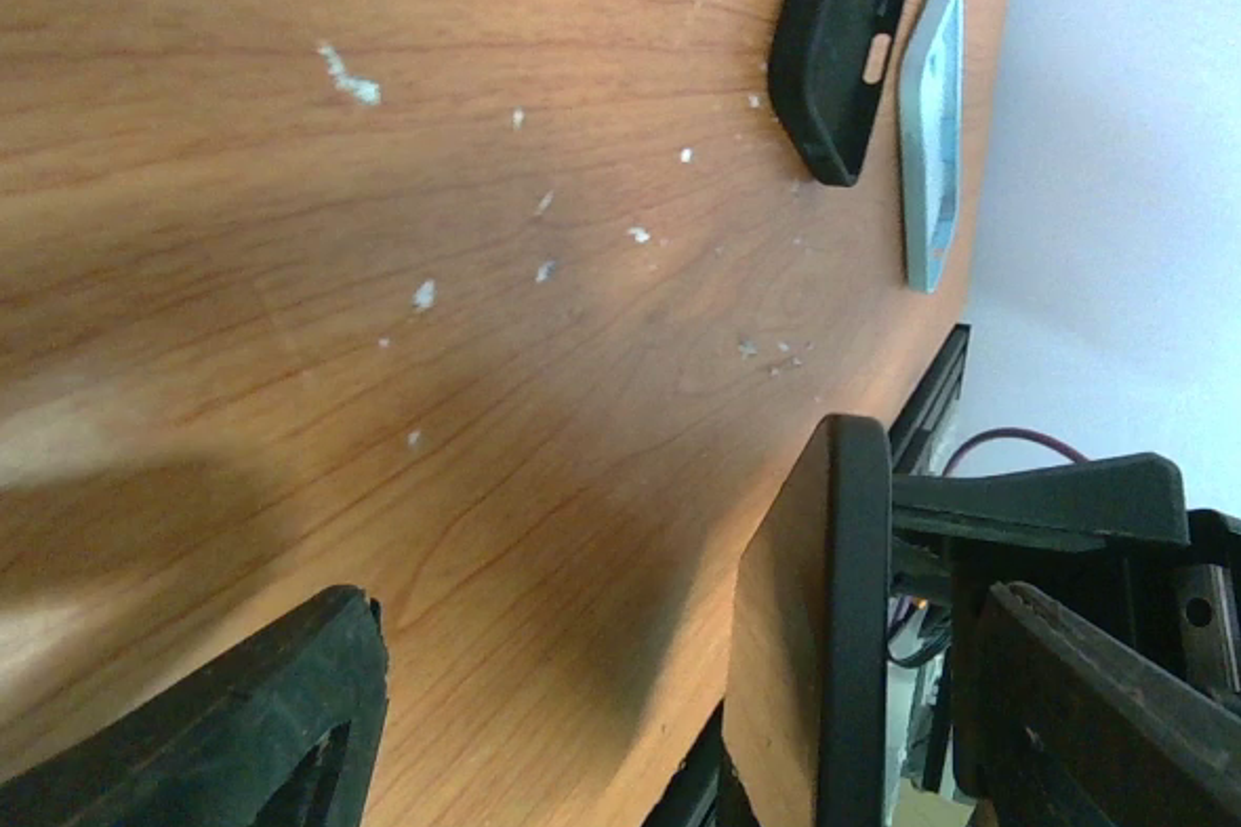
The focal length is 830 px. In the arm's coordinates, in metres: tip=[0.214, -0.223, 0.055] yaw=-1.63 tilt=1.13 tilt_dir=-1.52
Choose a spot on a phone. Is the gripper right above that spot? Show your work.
Phone: pixel (810, 672)
Spot straight below the gripper: (362, 535)
Offset right in the picture ~ 0.014 m
Offset up in the picture ~ -0.011 m
Picture right, in the arm's axes = (cos(yaw), sin(yaw)) = (cos(-1.63), sin(-1.63)) = (-0.059, -0.998)
Picture up, in the arm's axes = (-sin(yaw), cos(yaw)) = (0.998, -0.059)
Move = offset right * picture right + offset up * picture up = 0.014 * (-0.059, -0.998) + (-0.011) * (0.998, -0.059) = (-0.012, -0.013) m
Target = tip + move = (0.214, -0.223) + (-0.012, -0.013) = (0.202, -0.236) m
Distance to move = sqrt((-0.012)**2 + (-0.013)**2) = 0.018 m
Lined up (within 0.02 m)? 0.018 < 0.02, so yes
